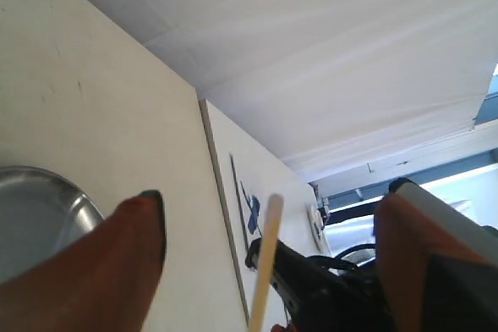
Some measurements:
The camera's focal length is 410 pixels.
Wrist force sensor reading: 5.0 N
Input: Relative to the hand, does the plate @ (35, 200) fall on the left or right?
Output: left
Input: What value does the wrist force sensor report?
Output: 5.0 N
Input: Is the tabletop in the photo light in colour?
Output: Yes, the tabletop is light in colour.
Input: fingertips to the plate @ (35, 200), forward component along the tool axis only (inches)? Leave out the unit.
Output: 10.2
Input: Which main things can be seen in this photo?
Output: Table, metal dish, wooden stick, black robotic equipment, gripper fingers
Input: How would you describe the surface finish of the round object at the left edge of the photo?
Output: It has a smooth, shiny metallic finish.
